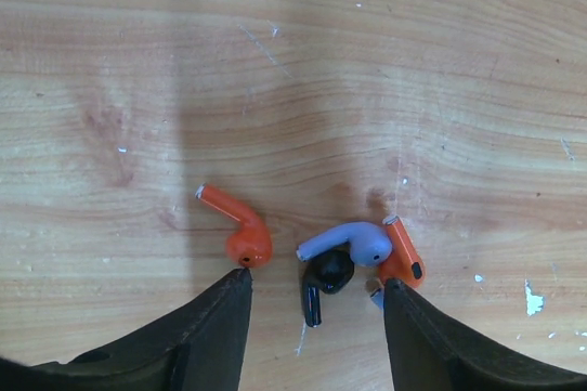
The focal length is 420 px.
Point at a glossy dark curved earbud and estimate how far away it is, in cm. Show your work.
Location: (329, 270)
Endpoints: (304, 273), (333, 293)
Apparent span = √((333 − 304)² + (293 − 273)²) = 35 px
Real span ≈ 1.3 cm
Distance = focal length × real span / apparent span = 420 × 1.3 / 35 = 15.6 cm
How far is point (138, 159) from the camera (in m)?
0.134
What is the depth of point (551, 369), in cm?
7.2
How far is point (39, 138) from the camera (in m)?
0.129
